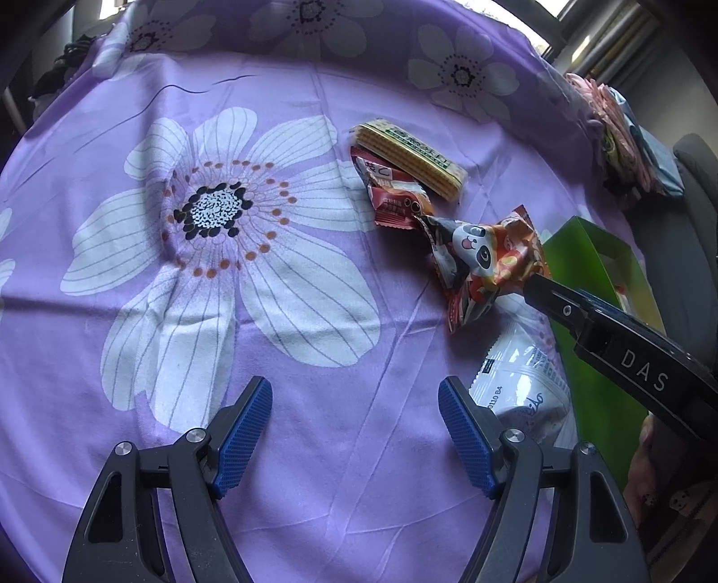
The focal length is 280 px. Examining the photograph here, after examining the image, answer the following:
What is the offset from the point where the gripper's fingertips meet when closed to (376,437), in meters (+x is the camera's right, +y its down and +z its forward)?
(0.010, 0.028, -0.008)

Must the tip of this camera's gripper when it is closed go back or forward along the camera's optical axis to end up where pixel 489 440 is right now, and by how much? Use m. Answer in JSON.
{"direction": "back", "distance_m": 0.060}

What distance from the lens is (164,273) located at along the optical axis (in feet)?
0.391

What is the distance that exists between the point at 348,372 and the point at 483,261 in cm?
9.5

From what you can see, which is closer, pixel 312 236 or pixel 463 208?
pixel 312 236

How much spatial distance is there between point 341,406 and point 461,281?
97 mm

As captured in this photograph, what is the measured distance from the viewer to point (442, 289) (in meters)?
0.171

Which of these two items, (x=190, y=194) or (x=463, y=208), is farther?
(x=463, y=208)

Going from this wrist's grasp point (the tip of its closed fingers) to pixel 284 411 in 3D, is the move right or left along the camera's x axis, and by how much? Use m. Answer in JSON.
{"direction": "left", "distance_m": 0.032}

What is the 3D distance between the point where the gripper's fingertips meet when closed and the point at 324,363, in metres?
0.017

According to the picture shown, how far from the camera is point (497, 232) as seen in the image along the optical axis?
14.9 cm

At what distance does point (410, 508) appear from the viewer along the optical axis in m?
0.108

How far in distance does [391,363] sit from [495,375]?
58mm

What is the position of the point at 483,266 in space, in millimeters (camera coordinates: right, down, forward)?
(71, -23, 142)

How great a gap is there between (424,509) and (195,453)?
0.110m

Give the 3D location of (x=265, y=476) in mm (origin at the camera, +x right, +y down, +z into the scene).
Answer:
(-39, 73, 99)

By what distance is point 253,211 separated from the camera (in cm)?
15.6

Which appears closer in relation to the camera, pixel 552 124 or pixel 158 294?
pixel 158 294

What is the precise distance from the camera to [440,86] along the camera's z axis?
1.172 ft

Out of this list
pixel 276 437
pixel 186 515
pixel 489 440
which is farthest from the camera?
pixel 276 437

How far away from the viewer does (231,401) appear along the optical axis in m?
0.110

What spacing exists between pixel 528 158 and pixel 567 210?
110 mm

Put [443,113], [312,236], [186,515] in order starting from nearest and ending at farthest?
[186,515] < [312,236] < [443,113]

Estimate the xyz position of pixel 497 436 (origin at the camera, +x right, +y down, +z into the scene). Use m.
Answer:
(0.045, 0.041, 0.073)

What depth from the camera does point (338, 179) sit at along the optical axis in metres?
0.186

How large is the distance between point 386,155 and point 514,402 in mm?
199

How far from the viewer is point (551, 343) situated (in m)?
0.186
